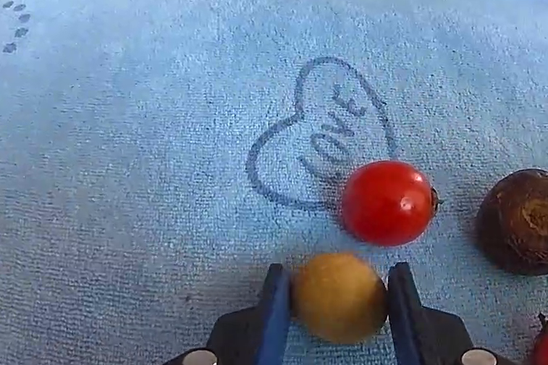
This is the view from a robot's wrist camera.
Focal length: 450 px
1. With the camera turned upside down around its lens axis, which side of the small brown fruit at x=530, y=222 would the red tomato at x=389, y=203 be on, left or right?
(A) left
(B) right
B
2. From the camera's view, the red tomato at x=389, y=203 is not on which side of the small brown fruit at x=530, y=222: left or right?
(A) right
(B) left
A
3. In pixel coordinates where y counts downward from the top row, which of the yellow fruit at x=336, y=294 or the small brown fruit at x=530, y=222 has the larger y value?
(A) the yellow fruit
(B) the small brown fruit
A
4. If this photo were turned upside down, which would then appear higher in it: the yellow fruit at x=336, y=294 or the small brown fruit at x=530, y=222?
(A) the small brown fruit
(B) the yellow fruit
B
